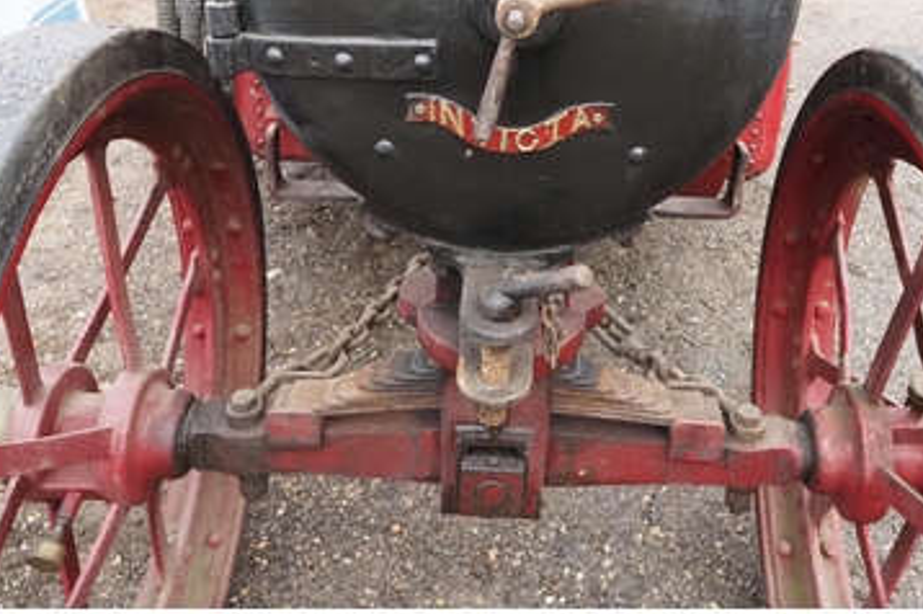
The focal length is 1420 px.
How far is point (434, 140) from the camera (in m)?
2.036
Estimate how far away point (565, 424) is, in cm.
228.4
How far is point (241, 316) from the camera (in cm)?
282.0
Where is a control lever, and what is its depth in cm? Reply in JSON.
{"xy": [527, 21], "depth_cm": 180.5}
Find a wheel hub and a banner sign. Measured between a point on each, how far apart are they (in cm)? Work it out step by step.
Wheel hub: at (81, 434), depth: about 211.9 cm
Banner sign: at (511, 135), depth: about 198.6 cm
Gap across the image: about 78.5 cm
Depth gap = 211.9 - 198.6 = 13.3 cm
Straight-line distance = sqrt(gap across the image^2 + depth gap^2) = sqrt(78.5^2 + 13.3^2) = 79.6 cm
